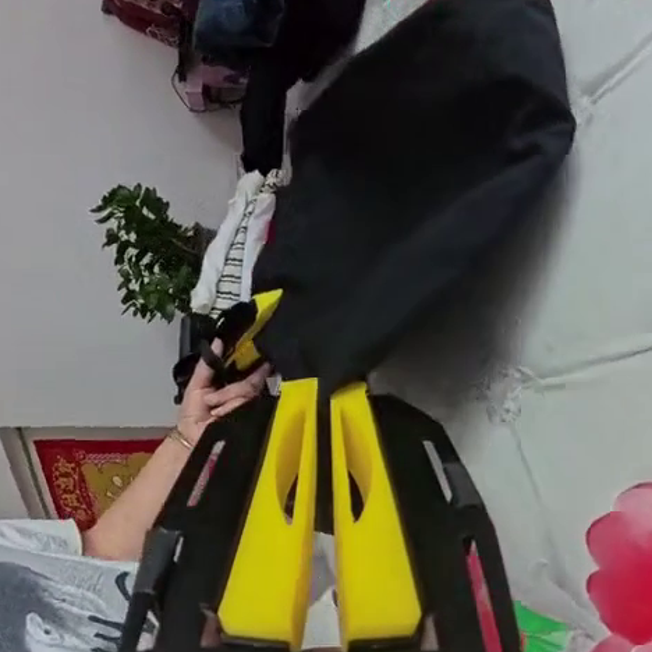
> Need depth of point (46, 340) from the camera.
Roughly 1415 mm from the viewpoint.
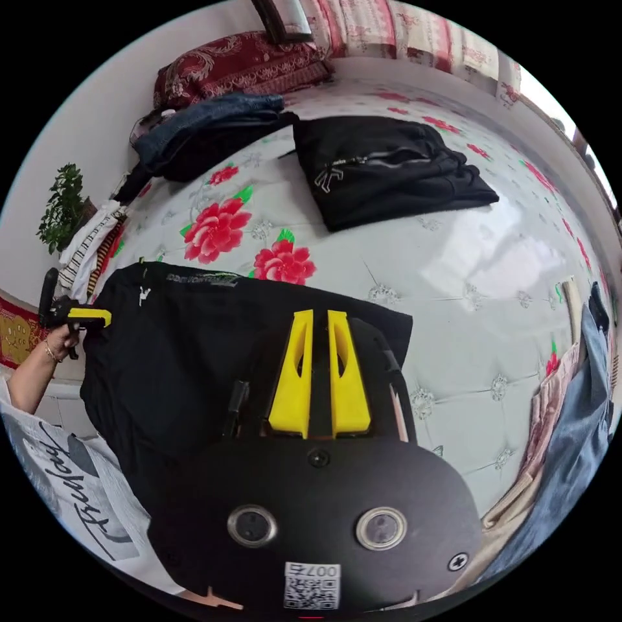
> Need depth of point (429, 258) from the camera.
Roughly 216 mm from the viewpoint.
